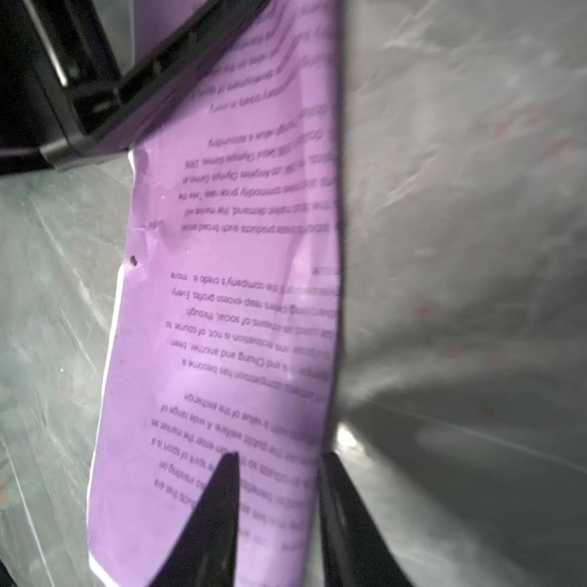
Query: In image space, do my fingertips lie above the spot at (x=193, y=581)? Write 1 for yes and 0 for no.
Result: 1
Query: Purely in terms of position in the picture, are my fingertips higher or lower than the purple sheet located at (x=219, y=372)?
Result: lower
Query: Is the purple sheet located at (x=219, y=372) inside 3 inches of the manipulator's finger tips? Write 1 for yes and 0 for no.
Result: 1
